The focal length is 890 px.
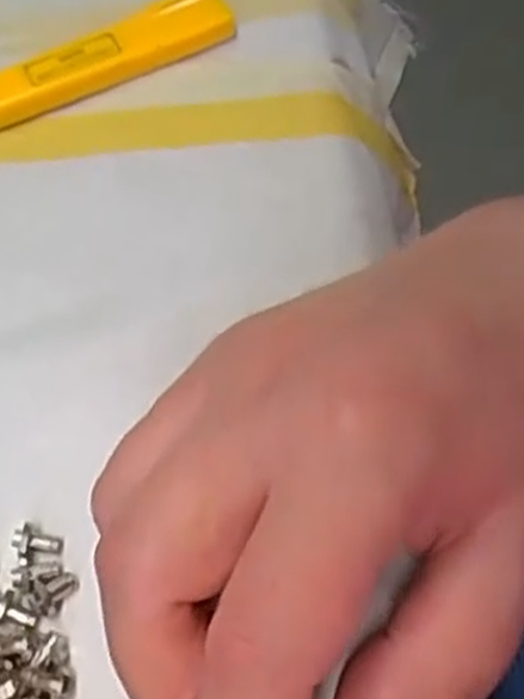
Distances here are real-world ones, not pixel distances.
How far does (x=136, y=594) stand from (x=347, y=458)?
0.046 metres

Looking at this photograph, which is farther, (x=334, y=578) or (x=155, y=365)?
(x=155, y=365)

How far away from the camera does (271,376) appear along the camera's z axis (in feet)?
0.586

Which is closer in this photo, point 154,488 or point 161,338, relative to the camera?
point 154,488

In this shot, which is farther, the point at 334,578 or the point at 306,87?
the point at 306,87

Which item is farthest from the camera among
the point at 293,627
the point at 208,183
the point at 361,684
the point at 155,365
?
the point at 208,183

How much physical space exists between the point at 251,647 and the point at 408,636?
3.8 cm

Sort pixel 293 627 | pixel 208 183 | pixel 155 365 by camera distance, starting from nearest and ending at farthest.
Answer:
pixel 293 627 → pixel 155 365 → pixel 208 183

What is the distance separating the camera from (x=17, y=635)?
19.7cm

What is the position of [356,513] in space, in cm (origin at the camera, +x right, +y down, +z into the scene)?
(1.6, 2.7, 15.9)

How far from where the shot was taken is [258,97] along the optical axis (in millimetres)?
270

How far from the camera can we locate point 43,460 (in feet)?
0.711

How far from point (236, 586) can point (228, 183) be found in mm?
129

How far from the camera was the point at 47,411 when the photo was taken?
8.73 inches

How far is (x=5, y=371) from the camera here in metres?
0.227

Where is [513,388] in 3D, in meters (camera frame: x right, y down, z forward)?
(0.048, 0.007, 0.178)

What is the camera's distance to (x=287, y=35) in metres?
0.283

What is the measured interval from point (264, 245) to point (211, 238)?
15mm

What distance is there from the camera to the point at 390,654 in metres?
0.180

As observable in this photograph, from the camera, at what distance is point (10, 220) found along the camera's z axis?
0.825 feet

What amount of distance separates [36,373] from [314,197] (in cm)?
9.2

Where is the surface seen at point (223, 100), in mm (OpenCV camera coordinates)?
(-12, -77, 270)
